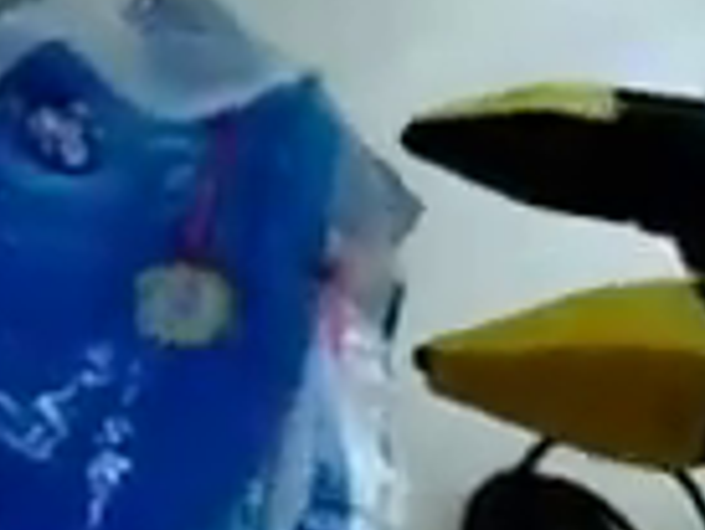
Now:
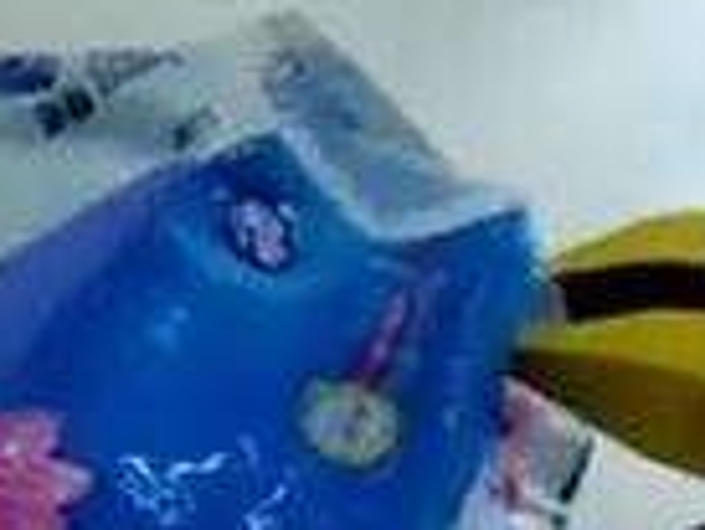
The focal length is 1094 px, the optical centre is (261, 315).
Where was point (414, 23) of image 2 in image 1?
out of view
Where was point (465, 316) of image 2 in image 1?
moved
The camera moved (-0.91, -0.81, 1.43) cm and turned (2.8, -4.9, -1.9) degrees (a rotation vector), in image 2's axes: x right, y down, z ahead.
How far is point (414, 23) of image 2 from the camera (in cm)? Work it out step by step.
Match in image 1: out of view, so can't triangulate
Depth by eye: about 36.7 cm
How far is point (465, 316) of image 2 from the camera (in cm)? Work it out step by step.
Match in image 1: it moved, so can't triangulate
Depth by eye: about 19.2 cm
